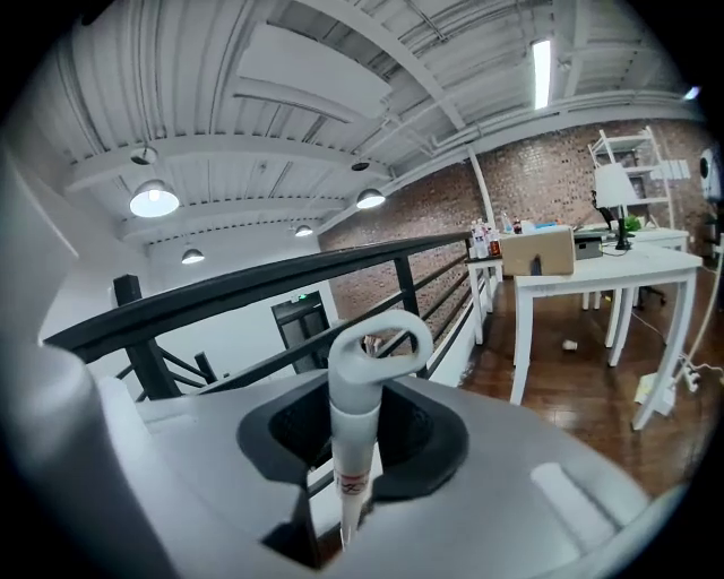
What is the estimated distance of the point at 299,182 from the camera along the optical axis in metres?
3.34

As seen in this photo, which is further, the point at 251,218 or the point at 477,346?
the point at 251,218

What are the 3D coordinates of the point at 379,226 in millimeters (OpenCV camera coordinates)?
(571, -1599, 4394)

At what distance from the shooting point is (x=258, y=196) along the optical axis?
330.1 cm

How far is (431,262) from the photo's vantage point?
364.2cm

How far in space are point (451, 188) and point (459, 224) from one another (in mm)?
737

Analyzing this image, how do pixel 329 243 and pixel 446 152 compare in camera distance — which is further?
pixel 329 243

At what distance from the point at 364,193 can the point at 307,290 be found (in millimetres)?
4422

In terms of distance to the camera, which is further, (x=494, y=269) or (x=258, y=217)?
(x=258, y=217)

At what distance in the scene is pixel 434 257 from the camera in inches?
140.06

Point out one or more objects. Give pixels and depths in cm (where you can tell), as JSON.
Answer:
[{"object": "wall", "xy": [532, 170]}, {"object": "table", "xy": [632, 266]}, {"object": "handle", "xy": [353, 418], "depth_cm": 6.9}]

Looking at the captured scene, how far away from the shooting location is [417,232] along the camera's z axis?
3.67 metres

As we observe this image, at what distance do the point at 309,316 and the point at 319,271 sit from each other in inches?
241.75

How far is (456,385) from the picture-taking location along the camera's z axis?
38.25 inches

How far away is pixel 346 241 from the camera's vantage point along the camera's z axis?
215.01 inches

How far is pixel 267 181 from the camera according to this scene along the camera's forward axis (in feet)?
9.45

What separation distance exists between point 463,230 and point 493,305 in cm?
176.1

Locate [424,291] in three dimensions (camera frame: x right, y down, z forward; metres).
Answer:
(1.602, 0.109, 3.948)
